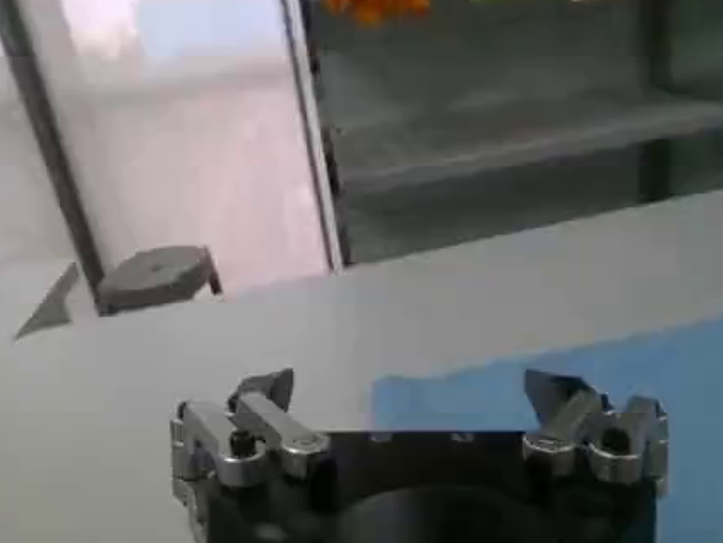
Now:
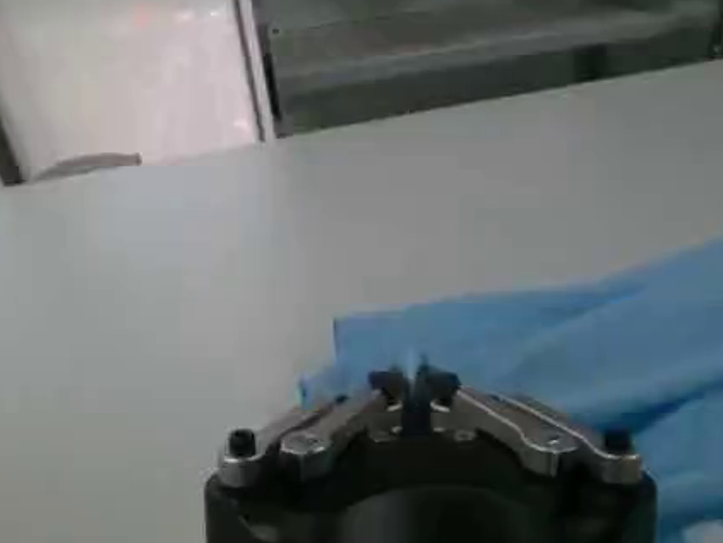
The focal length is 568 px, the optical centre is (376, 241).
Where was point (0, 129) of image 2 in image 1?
[85, 222]
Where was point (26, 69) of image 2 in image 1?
[110, 167]
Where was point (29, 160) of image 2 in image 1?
[108, 249]
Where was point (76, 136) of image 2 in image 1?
[151, 227]
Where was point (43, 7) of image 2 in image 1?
[129, 113]
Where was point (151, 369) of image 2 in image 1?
out of view
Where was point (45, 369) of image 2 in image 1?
out of view
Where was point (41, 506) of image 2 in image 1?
out of view
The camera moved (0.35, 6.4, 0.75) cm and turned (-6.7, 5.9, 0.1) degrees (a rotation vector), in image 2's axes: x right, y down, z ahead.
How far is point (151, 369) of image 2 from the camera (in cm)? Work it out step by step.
Same point in image 1: out of view, so can't triangulate
Estimated depth ≈ 28.7 cm
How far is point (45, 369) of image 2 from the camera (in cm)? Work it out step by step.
Same point in image 1: out of view, so can't triangulate
Estimated depth ≈ 29.3 cm
